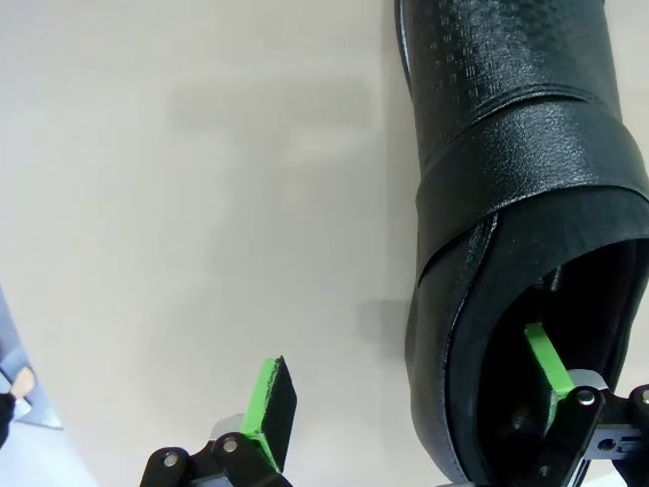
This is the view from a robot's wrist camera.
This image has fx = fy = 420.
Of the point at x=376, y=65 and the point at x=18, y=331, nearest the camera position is the point at x=376, y=65.
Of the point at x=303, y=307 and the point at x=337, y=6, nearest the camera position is the point at x=337, y=6.
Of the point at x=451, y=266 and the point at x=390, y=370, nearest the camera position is the point at x=451, y=266.
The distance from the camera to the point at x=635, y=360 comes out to 21cm.
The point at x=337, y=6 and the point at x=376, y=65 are 3cm apart.
